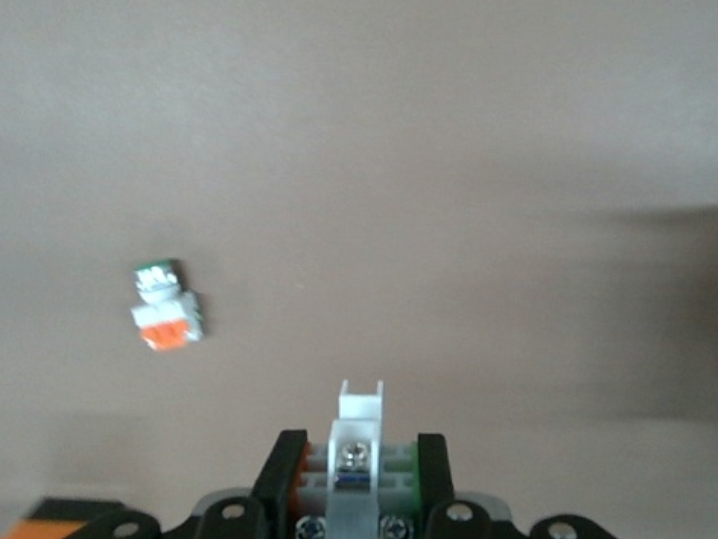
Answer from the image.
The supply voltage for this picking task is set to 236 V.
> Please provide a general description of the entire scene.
A small, slightly blurred component lies on a plain, light brownish-grey surface, to the left of the centre of the view. Part of a mechanical gripper with dark arms and visible screws enters from the bottom edge. A soft shadow falls across the right side.
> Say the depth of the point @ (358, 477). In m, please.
approximately 0.127 metres
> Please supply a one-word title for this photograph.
Gripper
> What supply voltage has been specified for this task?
236 V
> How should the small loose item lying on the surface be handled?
It should be grasped gently by the sides of its body, without excessive force.
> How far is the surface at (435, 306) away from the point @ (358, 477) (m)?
approximately 0.337 metres
